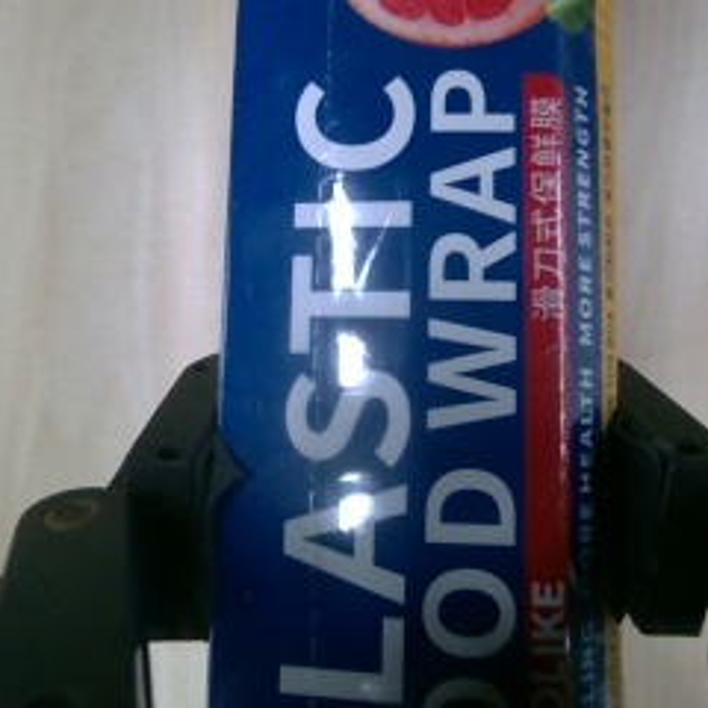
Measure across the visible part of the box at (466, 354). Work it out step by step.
True size ≈ 5.0 cm
Edges: (222, 354), (612, 354)
Size in pixels = 612 - 222 = 390 px
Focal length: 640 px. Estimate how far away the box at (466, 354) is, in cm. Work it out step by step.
Depth = focal length · true size / size in pixels = 640 · 5.0 / 390 = 8.2 cm
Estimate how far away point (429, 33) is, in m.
0.084
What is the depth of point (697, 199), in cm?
21.2
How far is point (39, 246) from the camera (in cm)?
21.0
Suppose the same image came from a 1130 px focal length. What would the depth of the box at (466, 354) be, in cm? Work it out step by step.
Depth = focal length · true size / size in pixels = 1130 · 5.0 / 390 = 14.5 cm
